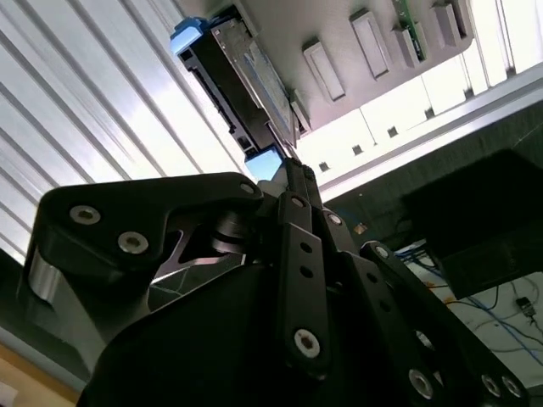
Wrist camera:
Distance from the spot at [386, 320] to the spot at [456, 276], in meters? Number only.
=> 1.134
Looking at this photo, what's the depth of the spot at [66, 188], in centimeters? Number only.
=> 7.8
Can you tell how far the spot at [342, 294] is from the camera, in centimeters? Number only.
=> 9.2
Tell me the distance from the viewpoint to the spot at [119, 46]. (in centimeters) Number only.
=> 30.9
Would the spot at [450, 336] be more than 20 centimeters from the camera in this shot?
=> No.
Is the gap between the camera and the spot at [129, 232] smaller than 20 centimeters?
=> Yes.
